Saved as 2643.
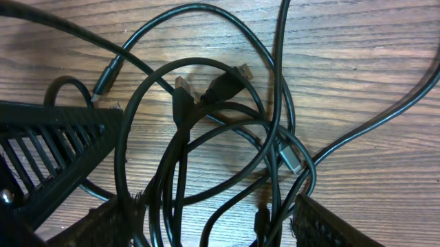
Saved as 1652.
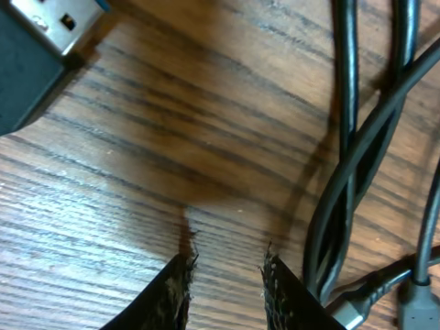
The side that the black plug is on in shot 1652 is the right.
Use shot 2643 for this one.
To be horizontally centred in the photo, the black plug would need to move right.
